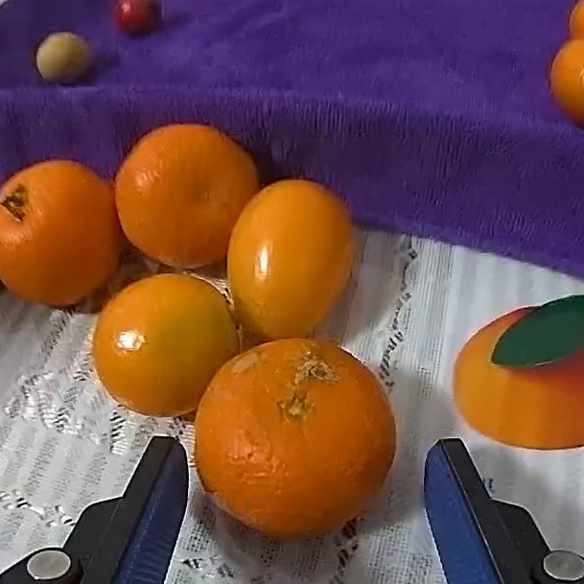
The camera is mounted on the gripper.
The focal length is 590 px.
Before I do anything, I need to know how wide the orange at (296, 426) is. Reply in plain English.
From the image, the width of the orange at (296, 426) is estimated at 38mm.

What's the straight distance from the orange at (296, 426) over to the purple terry towel at (371, 45)? Reply in plain English.
Going straight from the orange at (296, 426) to the purple terry towel at (371, 45) covers 178mm.

whats closer to the camera the purple terry towel or the orange at (296, 426)
Reply in plain English.
Between the purple terry towel and the orange at (296, 426), the lens is nearest to the orange.

